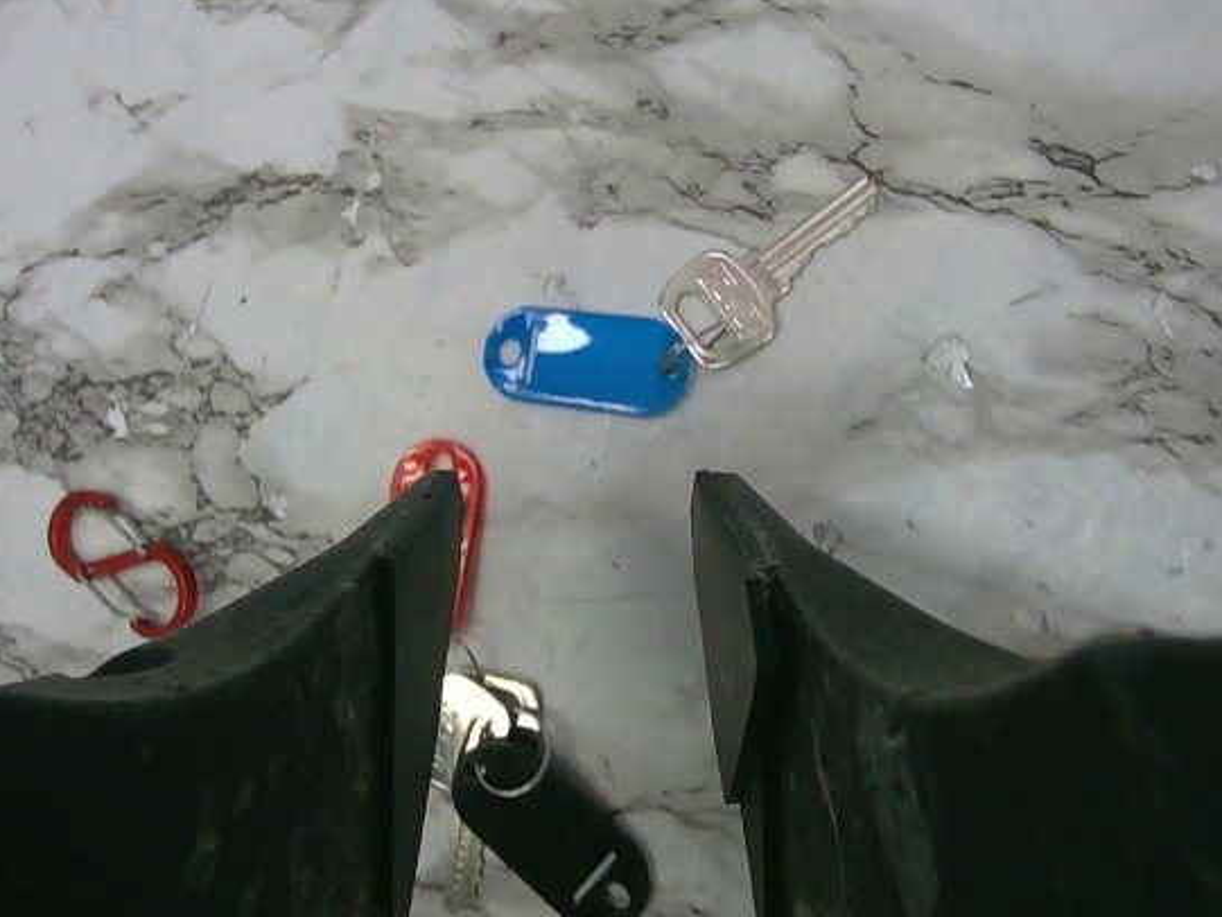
**From the camera's view, does putting your hand on the right side of the blue tag near (595, 362) and pushing move the blue tag near (595, 362) toward the red clip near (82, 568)?**
Yes.

**To make the red clip's bounding box enclose the blue tag near (595, 362) as well, do you extend it on the right or left side?**
Right.

